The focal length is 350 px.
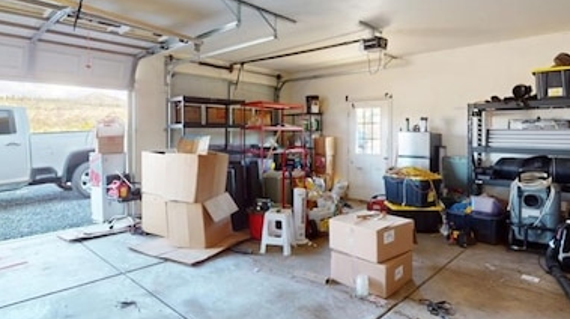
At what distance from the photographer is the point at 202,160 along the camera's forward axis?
3.63m

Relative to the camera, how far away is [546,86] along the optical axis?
394 centimetres

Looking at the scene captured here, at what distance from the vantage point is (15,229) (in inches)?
176

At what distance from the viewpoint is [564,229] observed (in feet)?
10.3

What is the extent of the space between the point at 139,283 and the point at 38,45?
3.03 metres

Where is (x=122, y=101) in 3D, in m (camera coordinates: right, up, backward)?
(-2.29, 0.82, -4.99)

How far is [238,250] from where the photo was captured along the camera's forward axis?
12.1 feet

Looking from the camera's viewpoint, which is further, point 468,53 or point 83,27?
point 468,53

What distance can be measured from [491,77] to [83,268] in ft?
17.4

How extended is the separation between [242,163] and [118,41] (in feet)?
6.86

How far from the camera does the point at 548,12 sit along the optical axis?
11.7 ft

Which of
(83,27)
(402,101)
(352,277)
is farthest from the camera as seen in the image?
(402,101)

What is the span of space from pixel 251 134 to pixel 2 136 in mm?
3812

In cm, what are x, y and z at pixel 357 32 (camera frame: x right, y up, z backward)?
(87, 154, -429)

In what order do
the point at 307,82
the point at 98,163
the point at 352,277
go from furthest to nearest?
the point at 307,82
the point at 98,163
the point at 352,277

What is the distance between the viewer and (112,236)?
4.18 m

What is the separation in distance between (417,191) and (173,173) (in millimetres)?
2920

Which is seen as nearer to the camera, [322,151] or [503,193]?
[503,193]

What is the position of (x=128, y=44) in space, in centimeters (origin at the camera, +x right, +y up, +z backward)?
(-192, 141, -436)

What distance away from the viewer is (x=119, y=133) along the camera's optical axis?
486cm

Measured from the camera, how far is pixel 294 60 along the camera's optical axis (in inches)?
232

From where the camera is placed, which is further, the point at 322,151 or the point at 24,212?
the point at 322,151

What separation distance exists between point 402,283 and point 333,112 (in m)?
4.25
